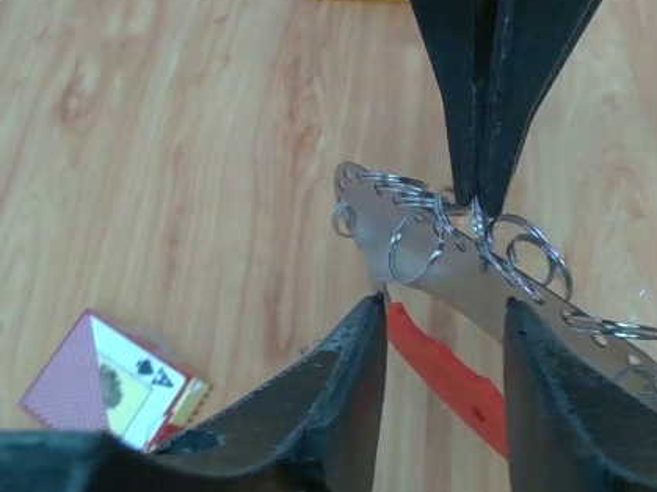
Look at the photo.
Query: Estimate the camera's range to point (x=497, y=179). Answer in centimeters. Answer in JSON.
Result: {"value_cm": 16.6}
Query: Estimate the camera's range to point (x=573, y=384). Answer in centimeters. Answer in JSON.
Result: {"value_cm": 9.3}
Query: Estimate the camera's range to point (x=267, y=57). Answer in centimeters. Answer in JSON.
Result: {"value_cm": 48.4}
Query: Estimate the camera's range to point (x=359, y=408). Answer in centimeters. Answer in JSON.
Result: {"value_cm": 8.9}
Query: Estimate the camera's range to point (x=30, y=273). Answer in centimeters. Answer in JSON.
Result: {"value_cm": 48.2}
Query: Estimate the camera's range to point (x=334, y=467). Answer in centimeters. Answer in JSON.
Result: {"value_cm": 6.8}
